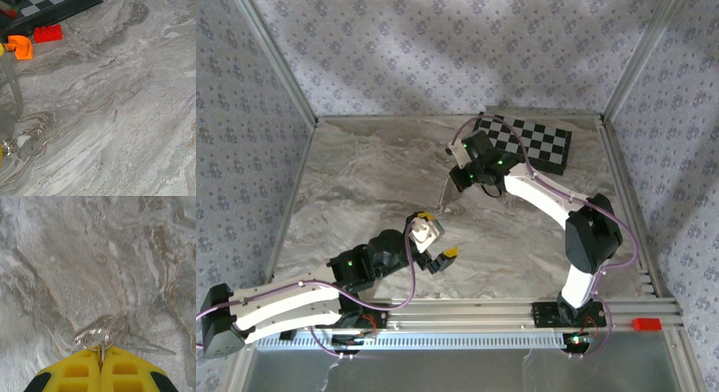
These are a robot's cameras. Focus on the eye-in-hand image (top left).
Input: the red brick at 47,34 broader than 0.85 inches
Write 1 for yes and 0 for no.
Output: 1
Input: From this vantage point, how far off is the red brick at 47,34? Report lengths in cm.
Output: Roughly 46.0 centimetres.
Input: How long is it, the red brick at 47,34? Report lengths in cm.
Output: around 6.5 centimetres
